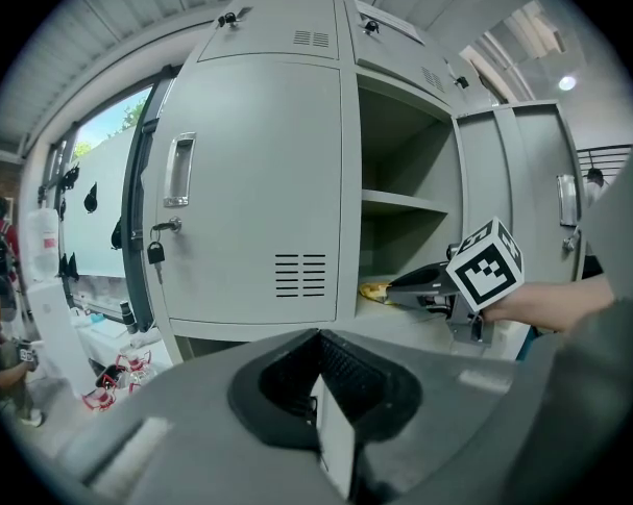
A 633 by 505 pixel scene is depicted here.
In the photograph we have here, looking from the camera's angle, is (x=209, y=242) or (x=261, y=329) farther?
(x=261, y=329)

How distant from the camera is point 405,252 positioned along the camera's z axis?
0.466 meters

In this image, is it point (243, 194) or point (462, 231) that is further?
point (462, 231)

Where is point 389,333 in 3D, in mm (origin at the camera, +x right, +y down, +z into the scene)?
(127, 142, 242)

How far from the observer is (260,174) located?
0.587ft

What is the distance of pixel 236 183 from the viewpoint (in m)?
0.175

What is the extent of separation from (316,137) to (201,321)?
0.304 metres

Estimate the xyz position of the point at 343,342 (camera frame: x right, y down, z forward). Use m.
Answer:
(0.016, 0.054, 0.086)

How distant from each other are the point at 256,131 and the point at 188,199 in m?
0.126

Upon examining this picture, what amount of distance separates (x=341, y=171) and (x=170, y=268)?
271 mm

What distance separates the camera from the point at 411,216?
431 millimetres

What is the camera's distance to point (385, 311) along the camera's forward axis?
252mm

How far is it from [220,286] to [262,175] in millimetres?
155

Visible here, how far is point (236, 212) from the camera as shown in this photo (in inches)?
7.09

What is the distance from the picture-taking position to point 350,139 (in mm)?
192

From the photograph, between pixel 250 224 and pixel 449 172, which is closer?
pixel 250 224

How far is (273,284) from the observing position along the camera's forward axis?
200 mm
